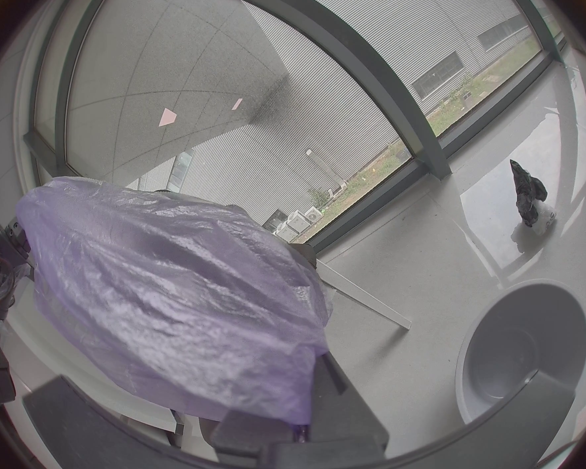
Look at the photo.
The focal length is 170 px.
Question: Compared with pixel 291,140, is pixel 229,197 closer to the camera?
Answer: Nope

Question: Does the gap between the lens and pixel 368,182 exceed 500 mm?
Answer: Yep

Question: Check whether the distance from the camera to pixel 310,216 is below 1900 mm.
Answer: Yep

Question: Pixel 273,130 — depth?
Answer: 649 mm

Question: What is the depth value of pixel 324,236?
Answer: 911 mm

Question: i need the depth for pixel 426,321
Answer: 369 mm

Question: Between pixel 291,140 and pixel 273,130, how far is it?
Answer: 86 mm

